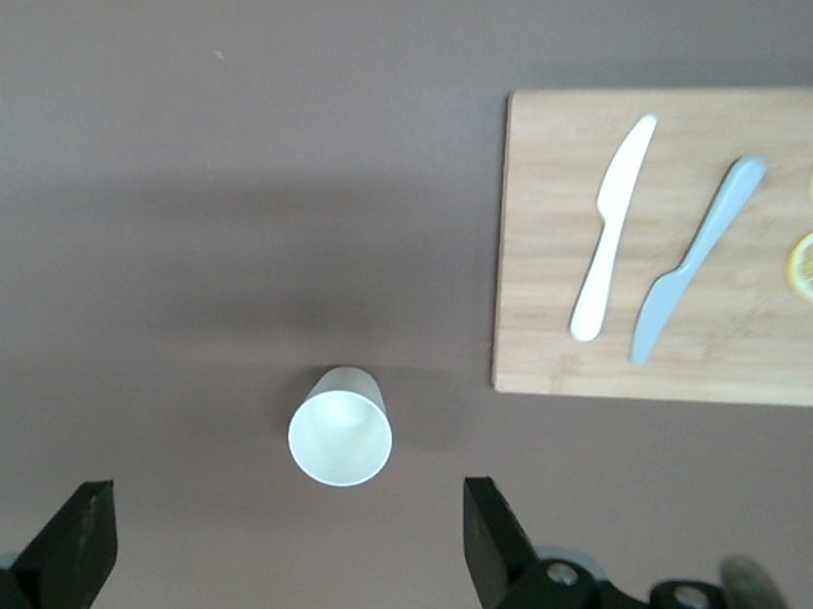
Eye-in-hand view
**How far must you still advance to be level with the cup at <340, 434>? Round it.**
31 centimeters

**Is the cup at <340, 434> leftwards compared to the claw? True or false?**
false

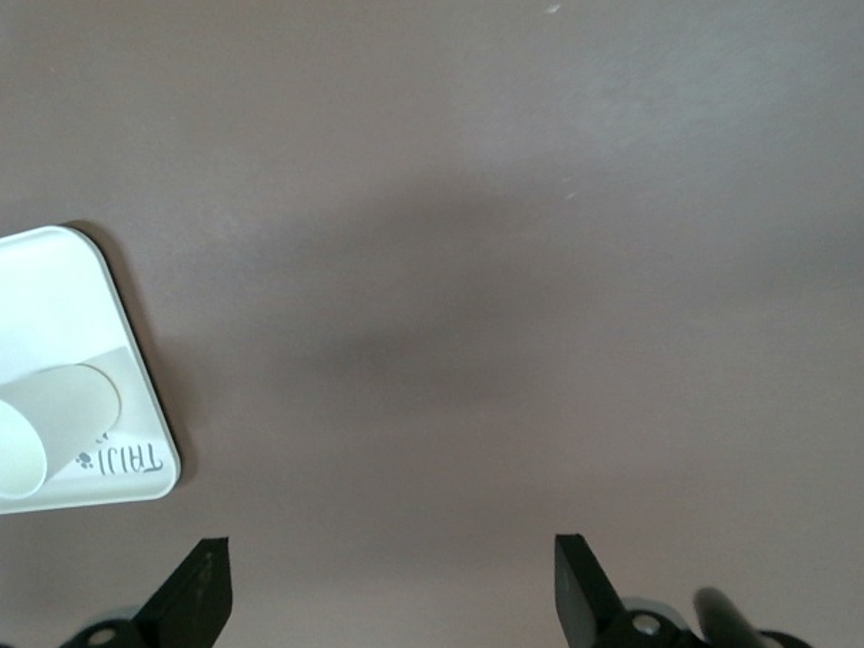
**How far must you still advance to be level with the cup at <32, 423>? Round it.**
19 centimeters

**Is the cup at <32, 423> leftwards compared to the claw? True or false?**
true

